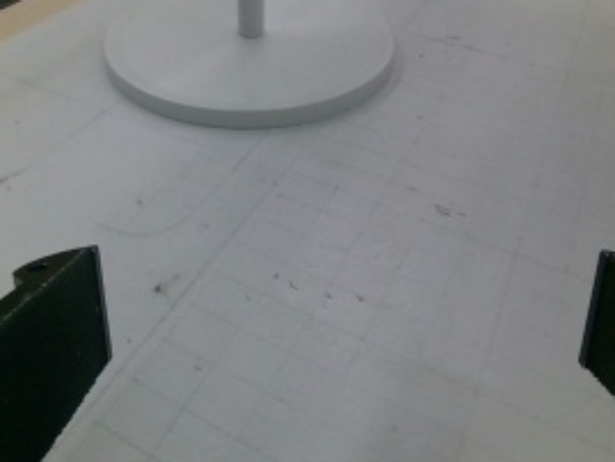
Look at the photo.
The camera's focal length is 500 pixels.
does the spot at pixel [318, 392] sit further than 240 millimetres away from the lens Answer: No.
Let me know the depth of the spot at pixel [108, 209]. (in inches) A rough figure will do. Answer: 10 inches.
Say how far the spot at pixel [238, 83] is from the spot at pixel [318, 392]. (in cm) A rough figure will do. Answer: 21 centimetres.
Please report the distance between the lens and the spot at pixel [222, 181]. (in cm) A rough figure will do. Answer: 27 centimetres.
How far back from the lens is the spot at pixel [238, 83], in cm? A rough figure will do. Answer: 32 centimetres.
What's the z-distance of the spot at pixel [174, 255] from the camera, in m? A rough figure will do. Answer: 0.23 metres.
